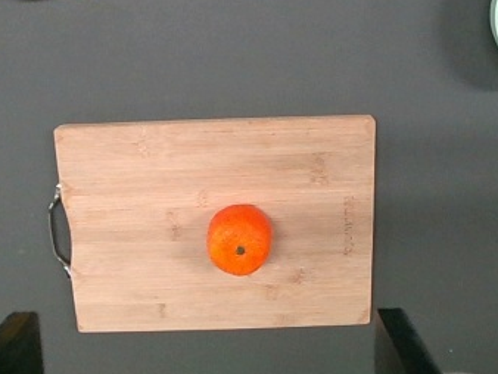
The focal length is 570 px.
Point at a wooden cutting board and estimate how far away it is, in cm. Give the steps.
Position in the image: (139, 199)
Opposite edges: (69, 229), (373, 219)
Size in pixels = sqrt((373 - 69)^2 + (229 - 219)^2) = 304 px
Actual size ≈ 32.5 cm
Depth = focal length * actual size / size in pixels = 570 * 32.5 / 304 = 60.9 cm
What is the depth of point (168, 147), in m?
0.592
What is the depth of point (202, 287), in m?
0.630
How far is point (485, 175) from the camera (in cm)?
61.3
